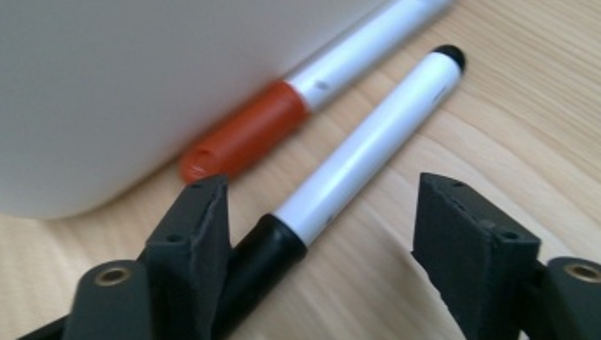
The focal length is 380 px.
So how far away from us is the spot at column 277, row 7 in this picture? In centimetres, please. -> Estimated at 11.0 cm.
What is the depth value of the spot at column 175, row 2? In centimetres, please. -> 8.7 cm, roughly.
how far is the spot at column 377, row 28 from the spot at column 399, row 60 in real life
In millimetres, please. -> Straight line: 17 mm.
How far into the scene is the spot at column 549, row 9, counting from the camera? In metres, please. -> I'd estimate 0.157 m.
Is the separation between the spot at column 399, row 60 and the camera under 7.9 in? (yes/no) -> Yes
